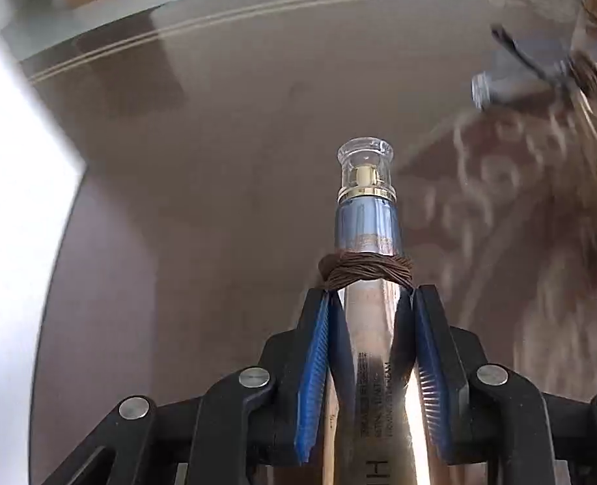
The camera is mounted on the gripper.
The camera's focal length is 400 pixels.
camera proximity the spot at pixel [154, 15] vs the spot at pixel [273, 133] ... the spot at pixel [273, 133]
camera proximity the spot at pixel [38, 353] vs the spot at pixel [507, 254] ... the spot at pixel [507, 254]
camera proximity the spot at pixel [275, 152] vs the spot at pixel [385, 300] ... the spot at pixel [385, 300]
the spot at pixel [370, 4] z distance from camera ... 24.6cm
